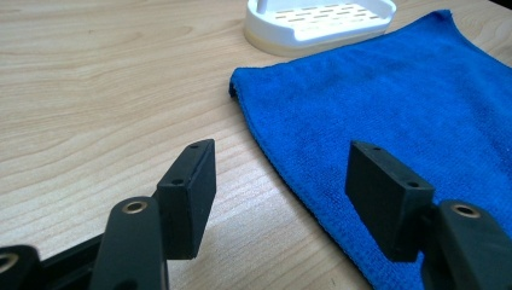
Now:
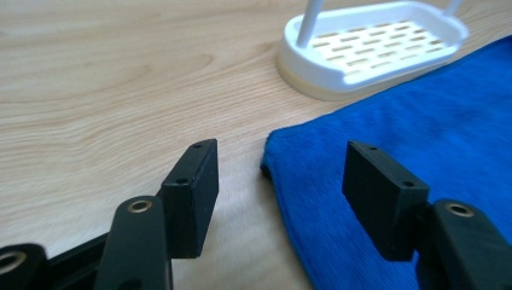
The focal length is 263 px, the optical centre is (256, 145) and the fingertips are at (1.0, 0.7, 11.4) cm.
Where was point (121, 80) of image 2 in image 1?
[118, 41]
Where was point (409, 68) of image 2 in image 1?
[352, 32]
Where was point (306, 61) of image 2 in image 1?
[264, 22]
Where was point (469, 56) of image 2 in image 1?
[402, 29]
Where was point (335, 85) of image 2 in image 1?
[289, 41]
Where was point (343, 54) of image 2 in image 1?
[297, 23]
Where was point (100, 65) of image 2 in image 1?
[100, 32]
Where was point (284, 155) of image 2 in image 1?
[247, 85]
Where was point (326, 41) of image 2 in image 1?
[283, 15]
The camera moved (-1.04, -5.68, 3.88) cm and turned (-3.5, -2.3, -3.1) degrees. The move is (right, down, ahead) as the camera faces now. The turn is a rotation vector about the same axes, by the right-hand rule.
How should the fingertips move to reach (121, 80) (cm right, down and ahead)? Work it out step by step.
Match in image 1: (118, 41)
Lens distortion: small
Without the rotation = (118, 41) rotated by (3.5, 2.3, 3.1) degrees = (134, 17)
Shift in y = 17 - 80 = -63 px
Pixels from centre = 17 - 145 = -128 px
Depth = (focal length * move down - pixels from centre * move ahead) / shift = (263 * (-5.68) - (-128) * 3.88) / (-63) = (-1493.84 - (-496.64)) / (-63) = -997.2 / (-63) = 15.8 cm
Right of the camera = (x - centre x) * depth / focal length = (121 - 256) * 15.8 / 263 = -8.1 cm
Down from the camera = (y - centre y) * depth / focal length = (80 - 145) * 15.8 / 263 = -3.9 cm
From the fingertips = (right, down, depth) - fingertips = (-8.1, -3.9, 15.8) - (1.0, 0.7, 11.4) = (-9.1, -4.6, 4.4) cm
Would the fingertips close on that exact spot? no
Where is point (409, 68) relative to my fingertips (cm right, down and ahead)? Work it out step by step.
Match in image 1: (352, 32)
Lens distortion: small
Without the rotation = (352, 32) rotated by (3.5, 2.3, 3.1) degrees = (374, 16)
Shift in y = 16 - 68 = -52 px
Pixels from centre = 16 - 145 = -129 px
Depth = (focal length * move down - pixels from centre * move ahead) / shift = (263 * (-5.68) - (-129) * 3.88) / (-52) = (-1493.84 - (-500.52)) / (-52) = -993.32 / (-52) = 19.1 cm
Right of the camera: about 11.3 cm
Down from the camera: about -5.6 cm
From the fingertips = (right, down, depth) - fingertips = (11.3, -5.6, 19.1) - (1.0, 0.7, 11.4) = (10.3, -6.3, 7.7) cm
Would the fingertips close on that exact spot? no
